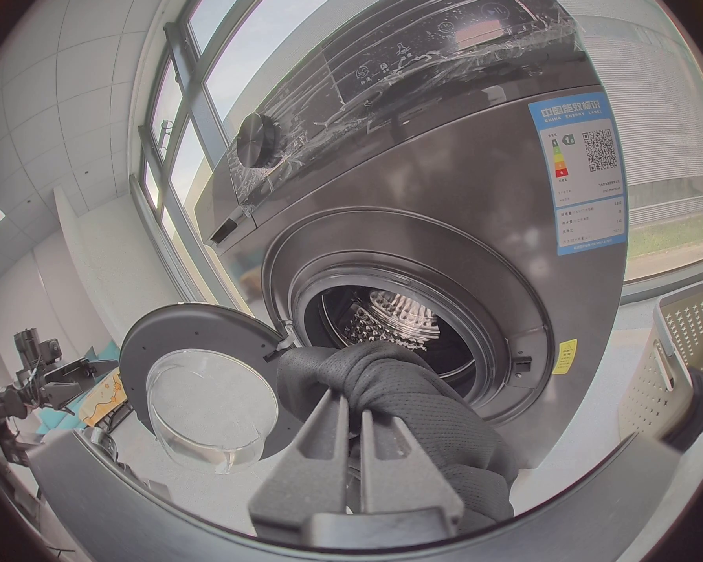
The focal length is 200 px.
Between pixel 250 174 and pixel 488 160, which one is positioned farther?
pixel 250 174

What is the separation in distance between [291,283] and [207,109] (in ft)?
5.331

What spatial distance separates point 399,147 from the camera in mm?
132

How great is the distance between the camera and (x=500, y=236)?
0.133 meters

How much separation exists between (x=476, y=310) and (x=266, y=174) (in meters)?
0.263

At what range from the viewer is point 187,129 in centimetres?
118.5

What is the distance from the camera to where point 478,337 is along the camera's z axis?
0.195m

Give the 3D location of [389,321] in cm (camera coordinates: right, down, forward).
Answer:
(12.0, 12.7, 63.4)

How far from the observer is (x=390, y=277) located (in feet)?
0.685

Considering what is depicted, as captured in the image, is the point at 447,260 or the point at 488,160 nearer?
the point at 488,160

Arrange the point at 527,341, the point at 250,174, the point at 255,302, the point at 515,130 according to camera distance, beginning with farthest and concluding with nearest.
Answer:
1. the point at 255,302
2. the point at 250,174
3. the point at 527,341
4. the point at 515,130

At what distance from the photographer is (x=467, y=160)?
11.7cm

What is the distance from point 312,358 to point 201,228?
0.403 m

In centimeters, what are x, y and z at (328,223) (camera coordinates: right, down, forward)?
(-2.4, -6.0, 20.8)

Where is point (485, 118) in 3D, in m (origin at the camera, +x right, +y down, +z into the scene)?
(0.089, -0.105, 0.095)

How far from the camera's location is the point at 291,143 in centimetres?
16.3

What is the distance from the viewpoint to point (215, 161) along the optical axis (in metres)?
1.027

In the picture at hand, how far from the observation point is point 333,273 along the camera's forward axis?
9.77 inches

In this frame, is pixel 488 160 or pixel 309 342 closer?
pixel 488 160

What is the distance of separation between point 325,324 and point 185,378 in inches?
12.10

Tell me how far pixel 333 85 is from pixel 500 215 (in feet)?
0.539

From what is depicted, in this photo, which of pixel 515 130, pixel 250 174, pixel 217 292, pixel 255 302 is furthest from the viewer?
pixel 217 292

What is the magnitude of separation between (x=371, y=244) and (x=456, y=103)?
14.1 centimetres
